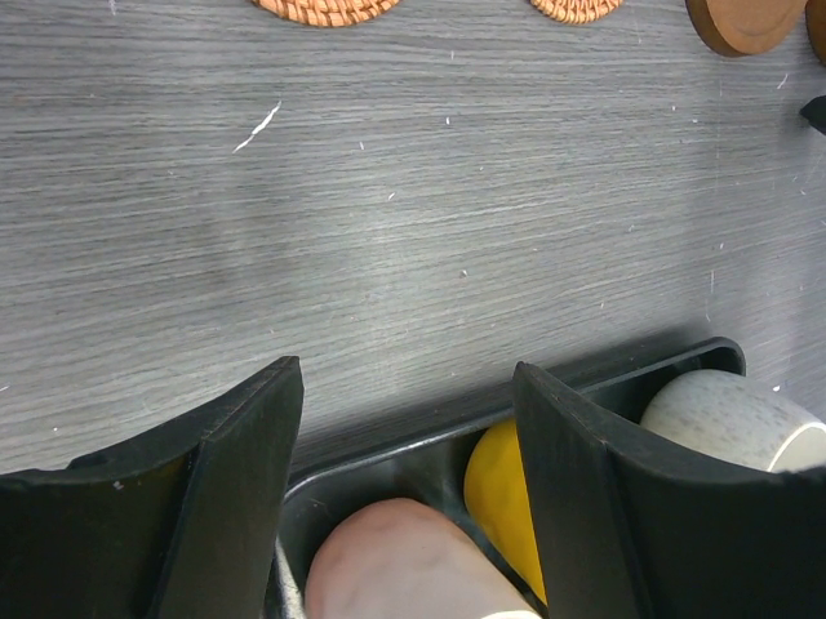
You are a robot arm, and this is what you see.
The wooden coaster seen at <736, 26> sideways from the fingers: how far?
Right: 18.4 centimetres.
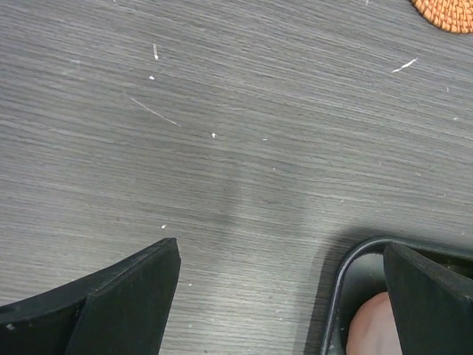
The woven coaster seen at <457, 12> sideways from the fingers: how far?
Right: 13.9 centimetres.
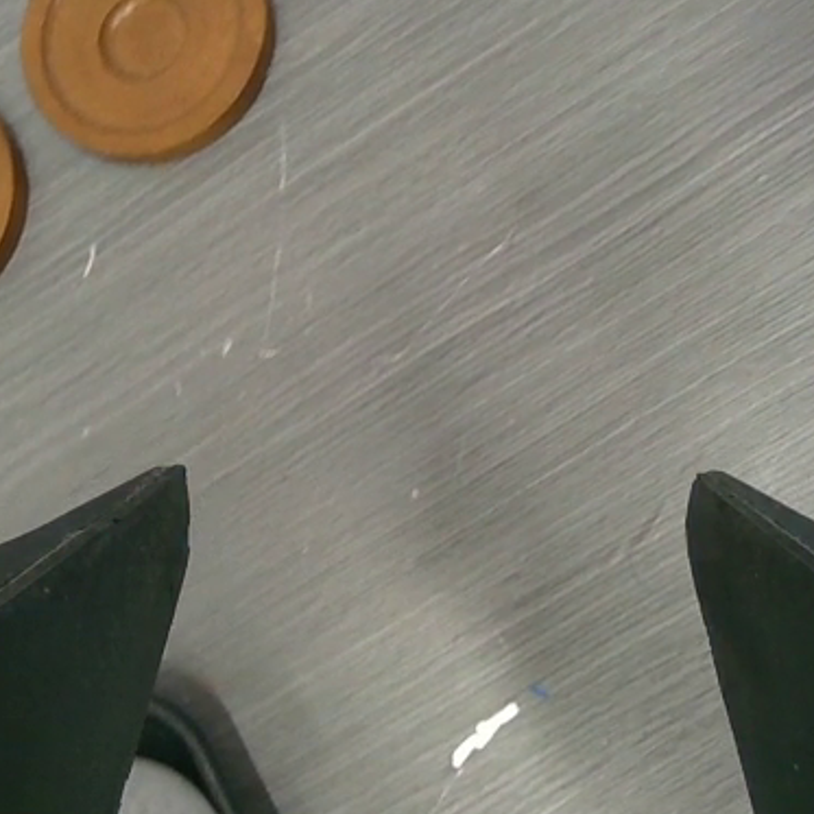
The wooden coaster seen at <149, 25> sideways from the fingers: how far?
Left: 12.2 centimetres.
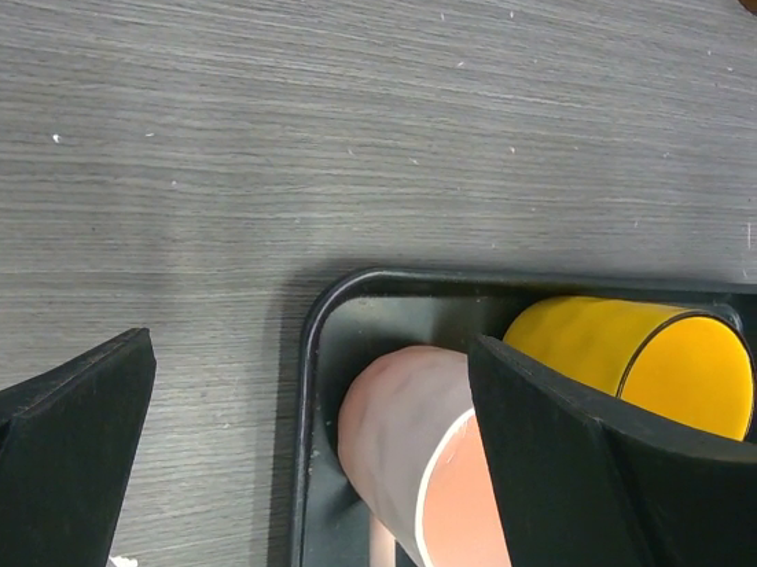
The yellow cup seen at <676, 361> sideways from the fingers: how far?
Right: 18.3 centimetres.
